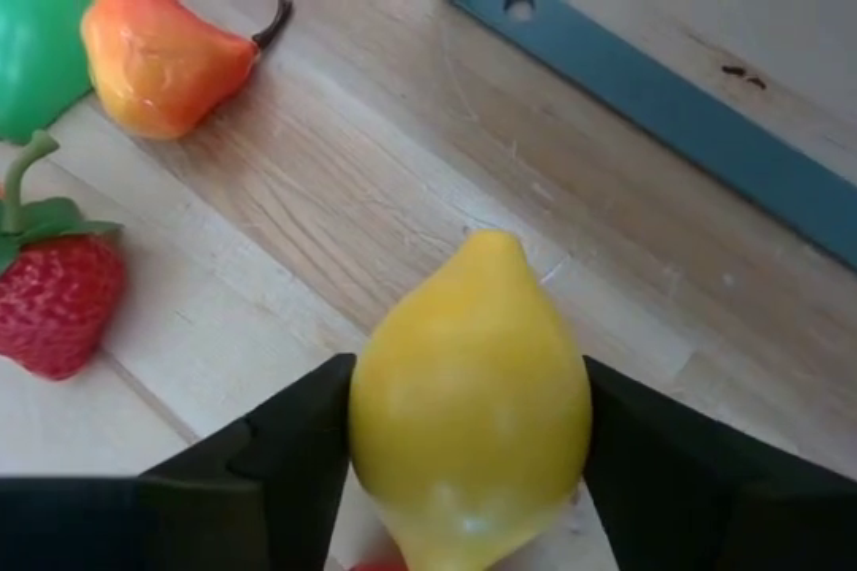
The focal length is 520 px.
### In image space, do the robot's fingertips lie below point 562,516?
No.

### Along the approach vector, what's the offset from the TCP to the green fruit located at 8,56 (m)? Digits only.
0.04

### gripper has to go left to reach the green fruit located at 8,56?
Yes.

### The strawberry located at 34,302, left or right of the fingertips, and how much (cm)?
9 left

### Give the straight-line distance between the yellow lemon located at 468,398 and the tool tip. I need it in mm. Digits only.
29

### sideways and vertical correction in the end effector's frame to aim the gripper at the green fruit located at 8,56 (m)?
0.11 left, then 0.06 up

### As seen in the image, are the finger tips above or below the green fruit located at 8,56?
Below.

